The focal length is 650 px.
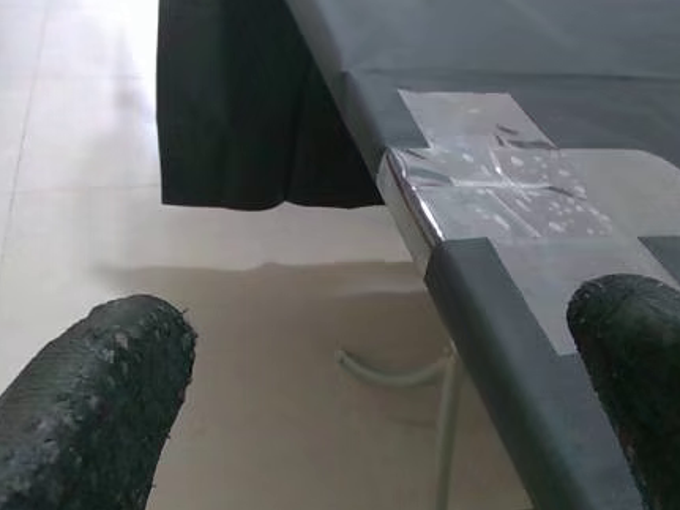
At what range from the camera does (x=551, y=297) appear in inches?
7.72

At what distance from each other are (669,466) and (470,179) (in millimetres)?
176

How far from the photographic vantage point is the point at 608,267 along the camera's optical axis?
0.211 m

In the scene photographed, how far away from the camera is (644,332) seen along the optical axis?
0.269ft

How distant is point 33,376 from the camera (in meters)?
0.071

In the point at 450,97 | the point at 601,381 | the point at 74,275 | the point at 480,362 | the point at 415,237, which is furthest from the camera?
the point at 74,275

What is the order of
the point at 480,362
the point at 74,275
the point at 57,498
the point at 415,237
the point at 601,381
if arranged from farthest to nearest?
the point at 74,275
the point at 415,237
the point at 480,362
the point at 601,381
the point at 57,498

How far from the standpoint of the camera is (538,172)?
0.253m

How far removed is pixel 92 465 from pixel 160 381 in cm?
2.2

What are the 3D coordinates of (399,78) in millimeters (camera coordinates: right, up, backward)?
(29, 83, -303)

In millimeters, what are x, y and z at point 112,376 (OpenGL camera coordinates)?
(-26, -14, -74)

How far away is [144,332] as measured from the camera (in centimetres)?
8.4

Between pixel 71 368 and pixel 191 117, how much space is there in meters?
0.832

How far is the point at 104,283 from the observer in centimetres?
112.9

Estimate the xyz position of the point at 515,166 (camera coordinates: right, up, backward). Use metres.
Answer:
(0.070, 0.035, -0.254)

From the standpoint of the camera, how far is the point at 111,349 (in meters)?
0.077

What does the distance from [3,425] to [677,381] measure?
0.242ft

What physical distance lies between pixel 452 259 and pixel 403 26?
7.50 inches

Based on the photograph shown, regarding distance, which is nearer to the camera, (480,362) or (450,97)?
(480,362)

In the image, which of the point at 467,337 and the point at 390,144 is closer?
the point at 467,337

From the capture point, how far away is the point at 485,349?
180mm

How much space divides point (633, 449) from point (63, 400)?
0.071 meters

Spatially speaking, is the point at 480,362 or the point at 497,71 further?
the point at 497,71
